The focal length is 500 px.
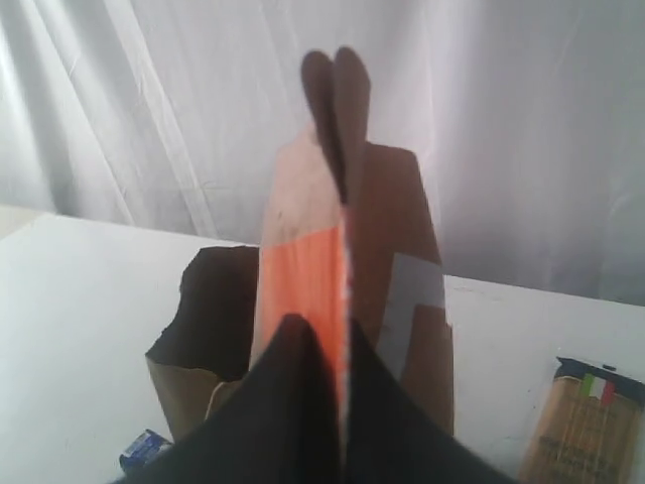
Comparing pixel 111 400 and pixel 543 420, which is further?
pixel 111 400

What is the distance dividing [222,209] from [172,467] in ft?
3.473

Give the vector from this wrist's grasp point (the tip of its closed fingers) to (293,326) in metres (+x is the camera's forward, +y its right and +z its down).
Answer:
(-0.012, -0.006, -0.009)

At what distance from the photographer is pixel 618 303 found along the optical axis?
0.786 meters

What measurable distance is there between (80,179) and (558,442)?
1165 mm

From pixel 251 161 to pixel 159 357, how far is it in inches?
26.31

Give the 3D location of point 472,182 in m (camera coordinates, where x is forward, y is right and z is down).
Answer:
(0.788, 0.239, -0.061)

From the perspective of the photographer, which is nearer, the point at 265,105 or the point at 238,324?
the point at 238,324

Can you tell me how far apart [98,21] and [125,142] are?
256 mm

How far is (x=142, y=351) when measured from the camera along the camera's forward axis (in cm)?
76.3

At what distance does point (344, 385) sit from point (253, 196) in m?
0.963

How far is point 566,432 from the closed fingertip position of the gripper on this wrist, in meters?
0.532

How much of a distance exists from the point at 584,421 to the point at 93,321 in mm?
739

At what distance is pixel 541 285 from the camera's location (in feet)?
2.720

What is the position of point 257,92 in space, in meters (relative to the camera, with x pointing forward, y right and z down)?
(0.897, -0.115, -0.231)

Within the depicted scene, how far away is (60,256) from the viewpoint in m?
1.065

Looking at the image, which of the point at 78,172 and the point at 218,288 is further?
the point at 78,172

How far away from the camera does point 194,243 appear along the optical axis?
3.347ft

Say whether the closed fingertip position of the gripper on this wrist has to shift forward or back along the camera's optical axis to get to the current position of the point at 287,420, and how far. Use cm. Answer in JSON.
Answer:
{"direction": "back", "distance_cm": 4.6}

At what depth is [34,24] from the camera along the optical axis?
3.422 ft

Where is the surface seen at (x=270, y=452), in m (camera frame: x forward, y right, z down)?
(0.065, -0.007, 0.030)

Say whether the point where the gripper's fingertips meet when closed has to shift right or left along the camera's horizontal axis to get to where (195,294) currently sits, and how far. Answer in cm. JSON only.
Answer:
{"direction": "left", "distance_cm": 10.4}

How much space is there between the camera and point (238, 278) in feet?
1.462

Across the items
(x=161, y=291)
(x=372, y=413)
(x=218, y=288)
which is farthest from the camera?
(x=161, y=291)

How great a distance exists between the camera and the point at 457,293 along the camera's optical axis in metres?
0.781

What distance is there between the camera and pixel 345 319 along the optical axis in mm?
98

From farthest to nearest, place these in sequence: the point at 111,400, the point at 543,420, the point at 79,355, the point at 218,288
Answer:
1. the point at 79,355
2. the point at 111,400
3. the point at 543,420
4. the point at 218,288
